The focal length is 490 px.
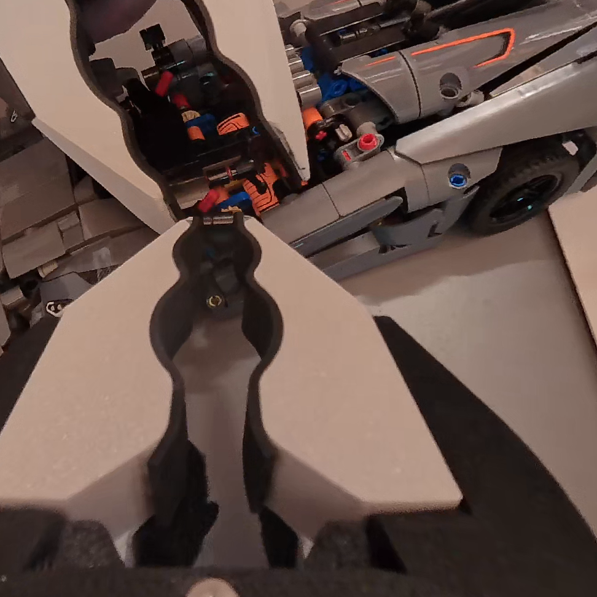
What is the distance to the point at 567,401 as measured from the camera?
7.93 inches

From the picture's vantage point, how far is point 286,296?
10.1 centimetres

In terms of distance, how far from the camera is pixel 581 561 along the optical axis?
0.217ft

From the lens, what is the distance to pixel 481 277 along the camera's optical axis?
0.22 m

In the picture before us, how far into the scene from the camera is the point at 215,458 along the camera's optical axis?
0.610 ft

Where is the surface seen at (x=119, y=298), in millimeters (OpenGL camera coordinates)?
(-36, 0, -94)

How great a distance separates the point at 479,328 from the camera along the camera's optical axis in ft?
0.69

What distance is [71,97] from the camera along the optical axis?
0.13 metres

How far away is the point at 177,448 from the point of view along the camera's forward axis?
0.07 metres

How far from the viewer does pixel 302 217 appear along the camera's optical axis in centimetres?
16.8

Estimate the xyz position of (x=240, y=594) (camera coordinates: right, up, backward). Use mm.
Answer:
(-7, -30, -53)
